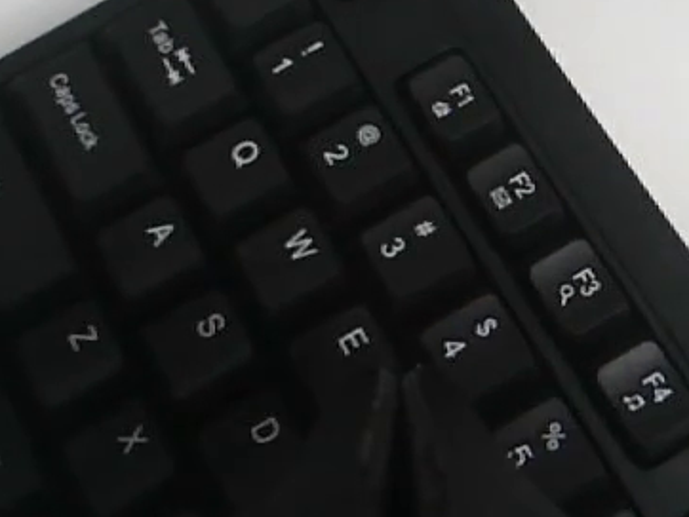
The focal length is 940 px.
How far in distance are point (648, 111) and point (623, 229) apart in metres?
0.033

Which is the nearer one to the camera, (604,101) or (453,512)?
(453,512)

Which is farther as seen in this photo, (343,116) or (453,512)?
(343,116)

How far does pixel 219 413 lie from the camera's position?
151 millimetres

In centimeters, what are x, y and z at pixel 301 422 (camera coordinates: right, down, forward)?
(-0.7, 2.6, 14.9)

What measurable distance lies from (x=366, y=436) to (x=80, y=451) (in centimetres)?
7.2

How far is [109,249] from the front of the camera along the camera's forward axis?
0.519 ft

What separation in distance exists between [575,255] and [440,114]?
3.3 centimetres

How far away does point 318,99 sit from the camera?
0.160 meters

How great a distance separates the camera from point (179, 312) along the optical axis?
0.155m

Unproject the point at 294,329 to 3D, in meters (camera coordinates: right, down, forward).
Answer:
(-0.008, 0.011, 0.152)

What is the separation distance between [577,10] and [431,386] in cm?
9.9

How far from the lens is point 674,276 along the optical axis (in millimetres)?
149

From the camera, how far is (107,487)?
15.0 centimetres

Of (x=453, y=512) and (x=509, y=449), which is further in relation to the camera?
(x=509, y=449)

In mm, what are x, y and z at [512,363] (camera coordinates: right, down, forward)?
(26, 17, 146)

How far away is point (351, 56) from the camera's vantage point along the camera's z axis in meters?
0.162

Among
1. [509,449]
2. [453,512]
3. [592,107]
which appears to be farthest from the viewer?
[592,107]

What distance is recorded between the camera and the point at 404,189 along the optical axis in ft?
0.510

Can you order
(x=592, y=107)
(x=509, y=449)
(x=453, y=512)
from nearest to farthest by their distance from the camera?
(x=453, y=512)
(x=509, y=449)
(x=592, y=107)

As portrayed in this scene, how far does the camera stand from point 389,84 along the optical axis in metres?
0.160
